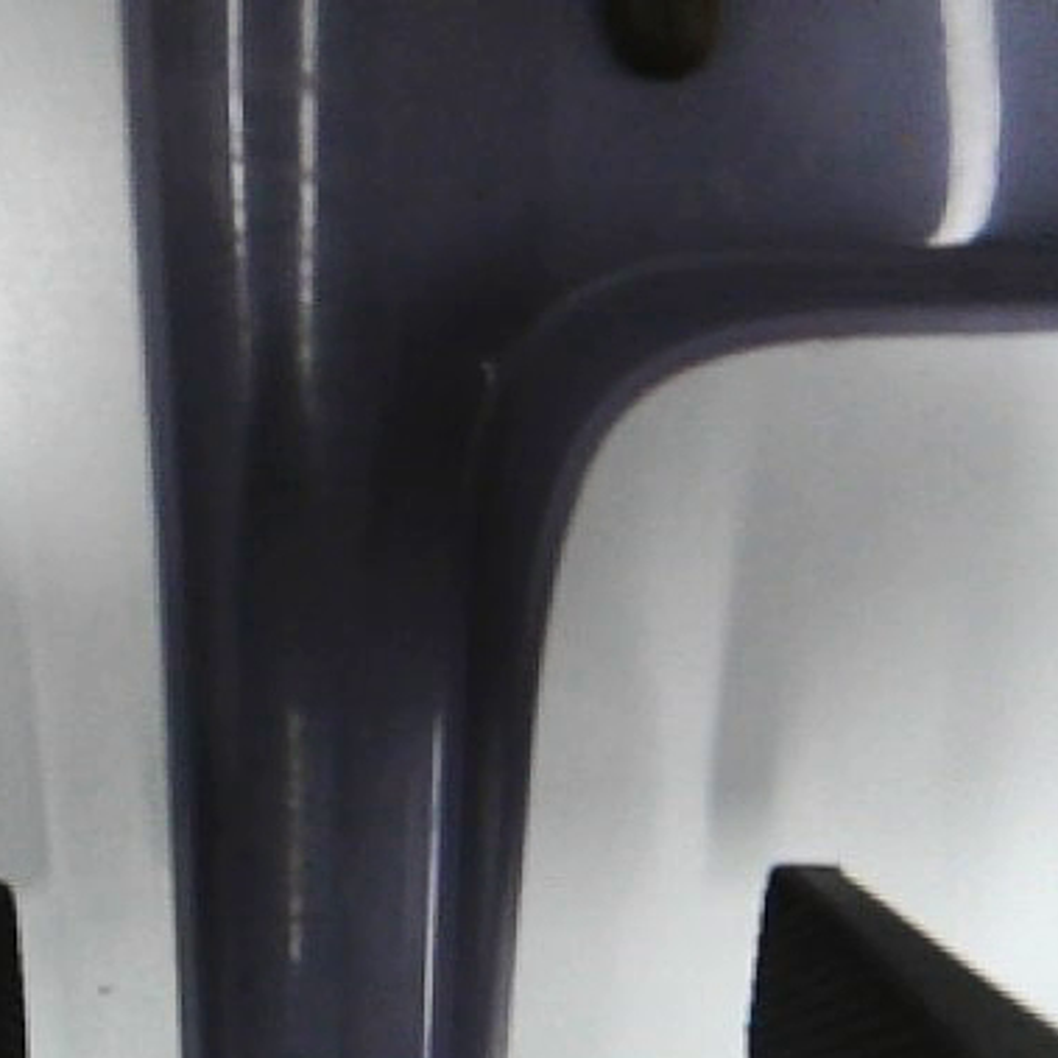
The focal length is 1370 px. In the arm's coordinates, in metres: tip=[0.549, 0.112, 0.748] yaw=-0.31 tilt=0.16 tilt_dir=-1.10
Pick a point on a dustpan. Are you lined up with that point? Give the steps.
Dustpan: pixel (330, 702)
Going straight down, the gripper lands at: (357, 837)
Offset right in the image: about -0.003 m
Offset up in the image: about 0.015 m
Image right, in the arm's axes = (cos(yaw), sin(yaw)) = (cos(-0.31), sin(-0.31)) = (0.952, -0.305)
Image up, in the arm's axes = (-sin(yaw), cos(yaw)) = (0.305, 0.952)
Move = offset right * image right + offset up * image up = -0.003 * (0.952, -0.305) + 0.015 * (0.305, 0.952) = (0.002, 0.015) m
Goal = tip + move = (0.549, 0.112) + (0.002, 0.015) = (0.551, 0.127) m
Distance to move = sqrt(0.002^2 + 0.015^2) = 0.015 m
Lined up (within 0.02 m)? 0.015 < 0.02, so yes
